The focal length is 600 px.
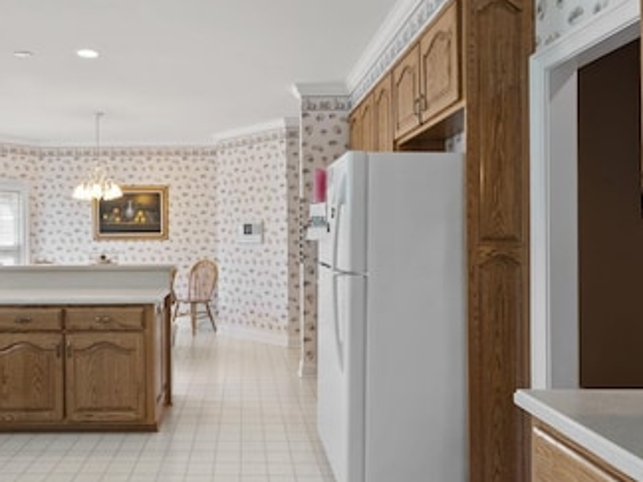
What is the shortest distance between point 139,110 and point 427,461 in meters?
4.60

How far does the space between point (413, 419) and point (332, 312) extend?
0.60m

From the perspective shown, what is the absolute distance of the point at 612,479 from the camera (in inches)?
48.8

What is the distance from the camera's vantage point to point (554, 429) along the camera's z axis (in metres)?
1.45

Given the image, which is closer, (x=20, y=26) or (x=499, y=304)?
(x=499, y=304)

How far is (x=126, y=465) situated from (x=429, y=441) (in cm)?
161

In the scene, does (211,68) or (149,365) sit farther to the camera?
(211,68)

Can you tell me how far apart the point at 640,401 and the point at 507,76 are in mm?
1549

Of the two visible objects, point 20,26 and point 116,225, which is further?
point 116,225

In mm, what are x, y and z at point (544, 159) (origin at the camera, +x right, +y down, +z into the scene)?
(877, -330, 2582)

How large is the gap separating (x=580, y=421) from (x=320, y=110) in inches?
171

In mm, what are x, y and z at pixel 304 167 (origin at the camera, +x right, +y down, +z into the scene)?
(-174, -656, 5398)

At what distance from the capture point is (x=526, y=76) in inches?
105

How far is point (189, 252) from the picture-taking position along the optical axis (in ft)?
26.5

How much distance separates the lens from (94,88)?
503 centimetres

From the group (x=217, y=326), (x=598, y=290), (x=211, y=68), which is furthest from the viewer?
(x=217, y=326)

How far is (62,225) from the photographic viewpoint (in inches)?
309

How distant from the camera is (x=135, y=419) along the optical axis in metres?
3.64

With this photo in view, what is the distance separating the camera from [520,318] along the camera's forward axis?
2715 millimetres

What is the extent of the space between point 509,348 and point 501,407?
0.26m

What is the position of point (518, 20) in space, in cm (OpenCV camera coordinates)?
(81, -93, 268)

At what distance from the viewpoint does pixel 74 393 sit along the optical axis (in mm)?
3589

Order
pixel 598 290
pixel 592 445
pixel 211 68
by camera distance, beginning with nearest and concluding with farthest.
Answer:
pixel 592 445 → pixel 598 290 → pixel 211 68
